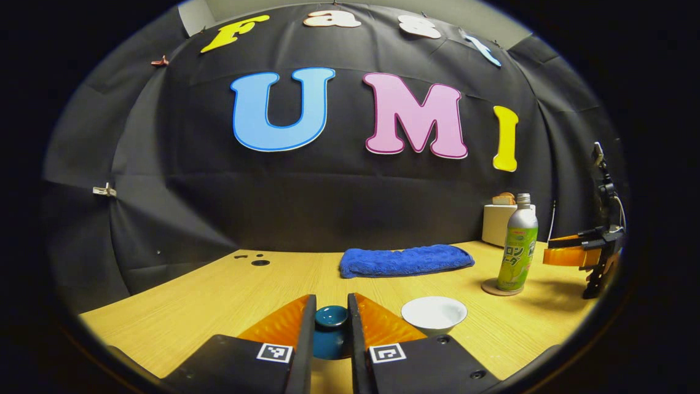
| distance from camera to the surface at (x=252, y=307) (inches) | 10 |
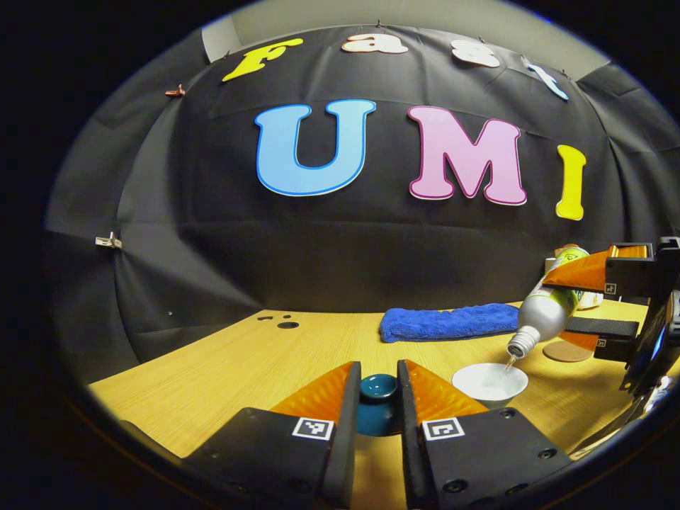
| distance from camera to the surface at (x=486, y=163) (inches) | 20 |
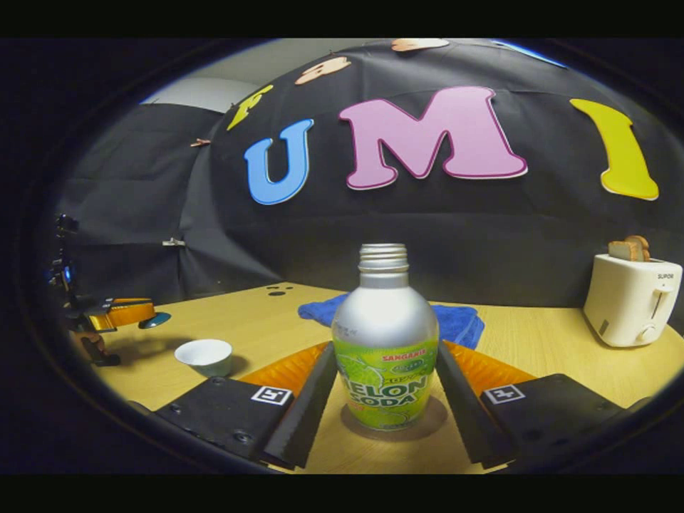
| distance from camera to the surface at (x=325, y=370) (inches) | 4 |
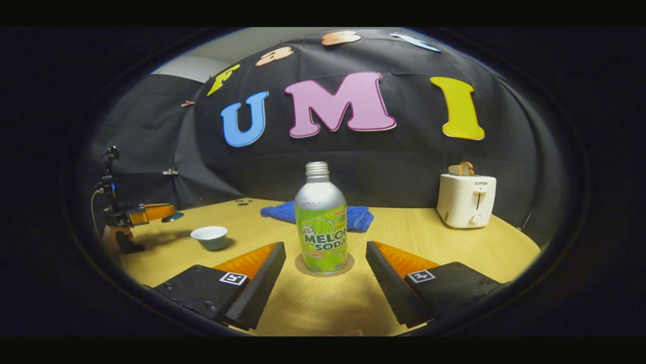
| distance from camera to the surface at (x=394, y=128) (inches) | 15 |
